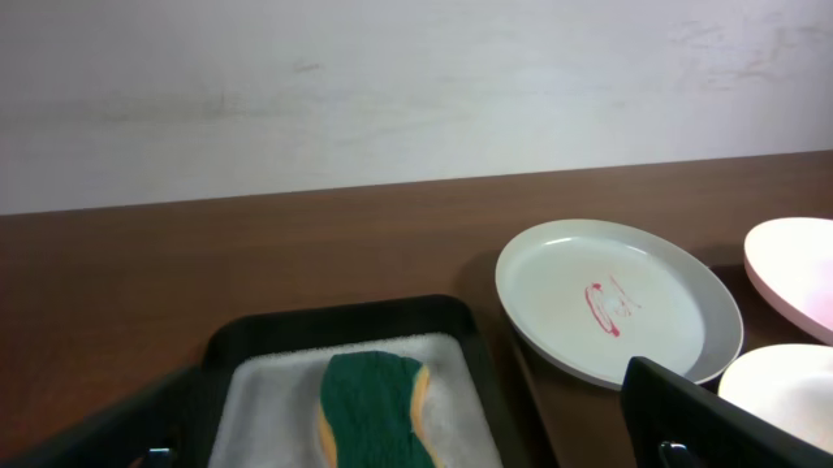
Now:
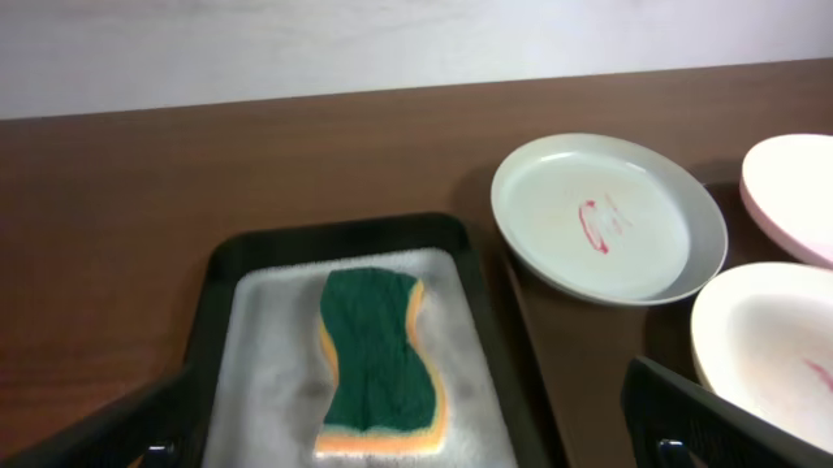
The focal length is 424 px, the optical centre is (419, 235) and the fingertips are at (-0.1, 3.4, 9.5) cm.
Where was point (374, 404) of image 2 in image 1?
out of view
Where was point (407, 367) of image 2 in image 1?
[412, 460]
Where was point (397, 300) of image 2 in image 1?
[401, 386]
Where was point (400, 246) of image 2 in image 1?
[404, 331]
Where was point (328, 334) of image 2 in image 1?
[327, 424]
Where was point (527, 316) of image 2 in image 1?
[541, 405]
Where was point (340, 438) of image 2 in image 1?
out of view
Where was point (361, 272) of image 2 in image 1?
[364, 356]
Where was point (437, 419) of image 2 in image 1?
out of view
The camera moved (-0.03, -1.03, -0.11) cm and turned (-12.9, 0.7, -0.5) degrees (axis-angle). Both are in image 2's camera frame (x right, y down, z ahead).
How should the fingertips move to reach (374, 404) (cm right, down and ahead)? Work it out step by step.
Same point in image 1: out of view, so can't triangulate
Depth by eye ≈ 23.3 cm
Right of the camera = (x - centre x) × depth / focal length = (374 - 419) × 23.3 / 424 = -2.5 cm
Down from the camera = (y - centre y) × depth / focal length = (404 - 235) × 23.3 / 424 = 9.3 cm
Offset = (right, down, depth) - fingertips = (-2.5, 9.3, 23.3) - (-0.1, 3.4, 9.5) = (-2.4, 5.9, 13.8) cm
Would closing now pinch that exact spot? no
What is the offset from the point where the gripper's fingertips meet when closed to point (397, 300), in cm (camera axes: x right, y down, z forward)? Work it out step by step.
Same point in image 1: (401, 386)
Lens distortion: small
Without the rotation = (401, 386) rotated by (12.9, -0.7, 0.5) degrees = (396, 285)
Disparity in y = 285 - 300 = -15 px
Pixels from centre = 285 - 235 = 50 px
Depth = (focal length × move down - pixels from centre × move ahead) / disparity = (424 × (-1.03) - 50 × (-0.11)) / (-15) = (-436.72 - (-5.5)) / (-15) = -431.22 / (-15) = 28.7 cm
Right of the camera = (x - centre x) × depth / focal length = (397 - 419) × 28.7 / 424 = -1.5 cm
Down from the camera = (y - centre y) × depth / focal length = (300 - 235) × 28.7 / 424 = 4.4 cm
Offset = (right, down, depth) - fingertips = (-1.5, 4.4, 28.7) - (-0.1, 3.4, 9.5) = (-1.4, 1.0, 19.2) cm
Would closing now pinch that exact spot? no
